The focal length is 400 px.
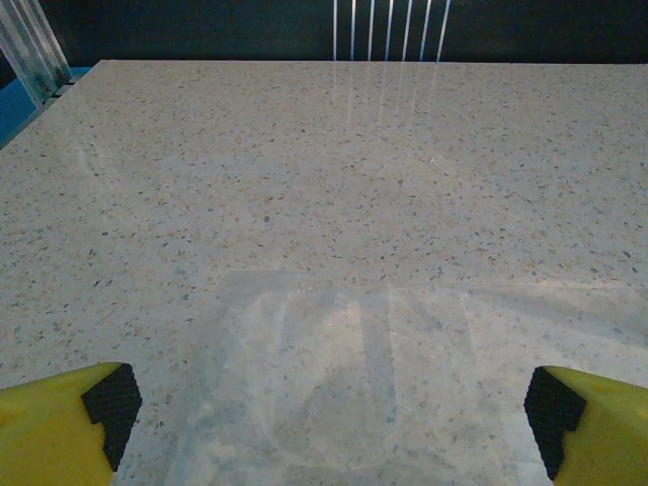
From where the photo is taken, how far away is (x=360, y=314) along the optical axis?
0.20 m

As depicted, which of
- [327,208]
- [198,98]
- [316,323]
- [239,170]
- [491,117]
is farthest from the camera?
[198,98]

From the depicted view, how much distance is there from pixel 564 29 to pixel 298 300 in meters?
0.41

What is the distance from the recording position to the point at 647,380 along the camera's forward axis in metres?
0.17

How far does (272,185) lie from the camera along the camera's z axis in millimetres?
270

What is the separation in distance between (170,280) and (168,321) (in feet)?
0.09

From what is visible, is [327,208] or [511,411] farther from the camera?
[327,208]

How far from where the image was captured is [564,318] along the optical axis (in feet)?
0.64

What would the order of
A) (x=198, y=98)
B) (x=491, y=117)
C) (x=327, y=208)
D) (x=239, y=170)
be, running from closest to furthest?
(x=327, y=208) → (x=239, y=170) → (x=491, y=117) → (x=198, y=98)

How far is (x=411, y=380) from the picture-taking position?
0.17m

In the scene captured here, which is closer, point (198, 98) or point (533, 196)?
point (533, 196)

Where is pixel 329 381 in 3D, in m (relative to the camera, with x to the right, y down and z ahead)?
(0.002, 0.061, 0.174)

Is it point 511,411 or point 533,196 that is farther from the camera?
point 533,196

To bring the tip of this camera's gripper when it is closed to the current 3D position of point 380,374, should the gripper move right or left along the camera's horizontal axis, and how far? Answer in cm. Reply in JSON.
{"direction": "right", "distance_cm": 2.4}

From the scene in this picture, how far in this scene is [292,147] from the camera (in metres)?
0.30

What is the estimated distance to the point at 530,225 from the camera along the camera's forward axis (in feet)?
0.79

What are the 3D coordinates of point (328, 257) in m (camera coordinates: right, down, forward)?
(0.003, 0.009, 0.224)

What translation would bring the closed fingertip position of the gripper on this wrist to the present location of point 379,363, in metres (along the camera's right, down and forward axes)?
(0.024, 0.021, 0.086)

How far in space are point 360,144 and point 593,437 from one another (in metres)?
0.26

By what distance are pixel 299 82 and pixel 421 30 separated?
0.462 feet

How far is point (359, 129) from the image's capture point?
0.32 m

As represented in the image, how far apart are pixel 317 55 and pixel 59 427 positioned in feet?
1.40

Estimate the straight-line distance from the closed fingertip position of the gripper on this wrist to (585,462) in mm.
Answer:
52

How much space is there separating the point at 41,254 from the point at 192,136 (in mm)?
141

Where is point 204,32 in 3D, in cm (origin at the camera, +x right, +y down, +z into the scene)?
(-12.7, -22.2, 41.3)

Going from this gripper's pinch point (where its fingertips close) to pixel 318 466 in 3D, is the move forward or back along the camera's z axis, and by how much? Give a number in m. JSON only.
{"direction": "forward", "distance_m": 0.057}

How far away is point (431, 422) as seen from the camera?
16.1 centimetres
